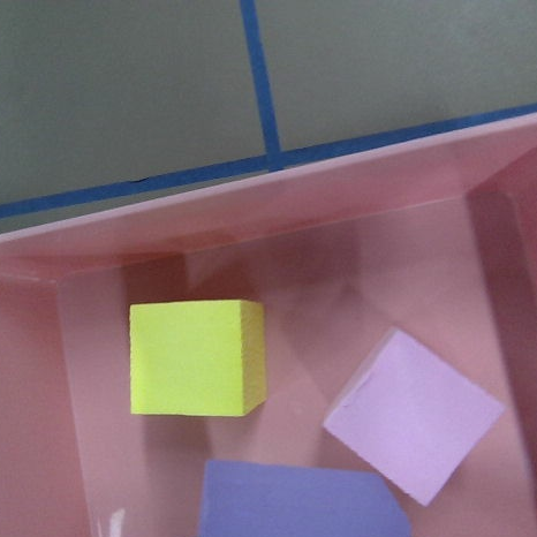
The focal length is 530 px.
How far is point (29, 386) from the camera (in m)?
0.302
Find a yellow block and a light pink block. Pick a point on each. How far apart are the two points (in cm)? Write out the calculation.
Yellow block: pixel (196, 350), depth ≈ 26.0 cm
Light pink block: pixel (409, 414), depth ≈ 24.8 cm
Offset across the image ≈ 10.5 cm
Depth offset = 26.0 − 24.8 = 1.2 cm
Total distance = √(offset across the image² + depth offset²) = √(10.5² + 1.2²) = 10.6 cm
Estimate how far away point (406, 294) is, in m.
0.295
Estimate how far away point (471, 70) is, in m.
0.299
